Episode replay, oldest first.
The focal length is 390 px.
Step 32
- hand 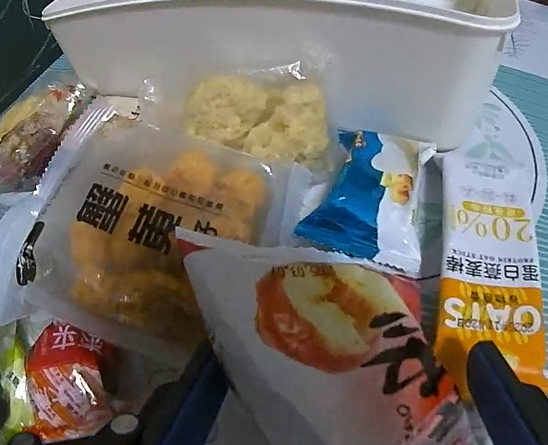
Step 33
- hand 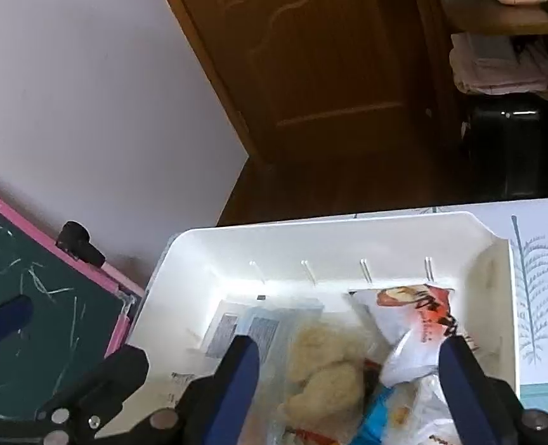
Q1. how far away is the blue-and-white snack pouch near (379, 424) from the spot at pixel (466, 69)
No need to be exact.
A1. 96 cm

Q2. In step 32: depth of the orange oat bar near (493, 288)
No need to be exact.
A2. 13 cm

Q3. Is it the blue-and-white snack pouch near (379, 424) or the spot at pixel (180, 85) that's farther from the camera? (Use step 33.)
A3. the spot at pixel (180, 85)

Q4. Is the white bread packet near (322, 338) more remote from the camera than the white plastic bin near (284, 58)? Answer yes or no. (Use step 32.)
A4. no

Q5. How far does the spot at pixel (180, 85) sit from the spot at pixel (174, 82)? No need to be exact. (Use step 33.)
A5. 4 cm

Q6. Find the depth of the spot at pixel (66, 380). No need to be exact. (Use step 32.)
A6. 12 cm

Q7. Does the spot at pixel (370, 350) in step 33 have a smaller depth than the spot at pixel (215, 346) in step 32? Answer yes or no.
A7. no

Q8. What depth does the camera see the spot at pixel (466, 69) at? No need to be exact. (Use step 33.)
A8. 89 cm

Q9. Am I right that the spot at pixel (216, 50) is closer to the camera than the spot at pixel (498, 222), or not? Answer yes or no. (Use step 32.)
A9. no

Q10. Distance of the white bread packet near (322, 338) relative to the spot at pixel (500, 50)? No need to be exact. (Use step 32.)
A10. 14 cm

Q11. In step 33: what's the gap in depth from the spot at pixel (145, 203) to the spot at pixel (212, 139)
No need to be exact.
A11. 33 cm

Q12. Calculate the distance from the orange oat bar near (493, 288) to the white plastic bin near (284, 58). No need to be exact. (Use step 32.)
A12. 14 cm

